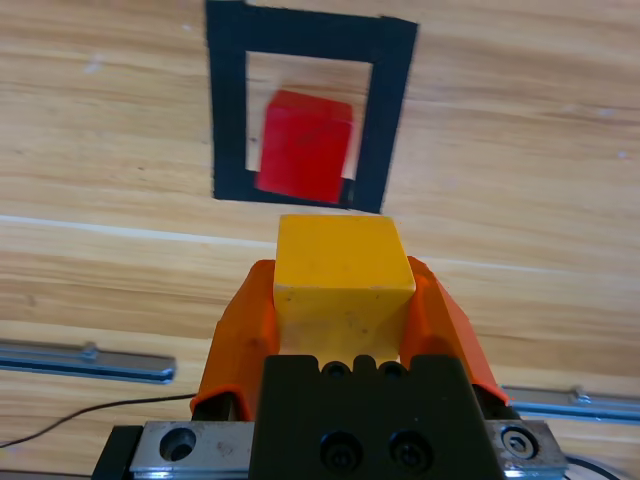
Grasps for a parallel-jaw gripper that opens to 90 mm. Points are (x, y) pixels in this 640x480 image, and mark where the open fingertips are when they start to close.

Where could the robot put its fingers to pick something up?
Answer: [[248, 128], [365, 150]]

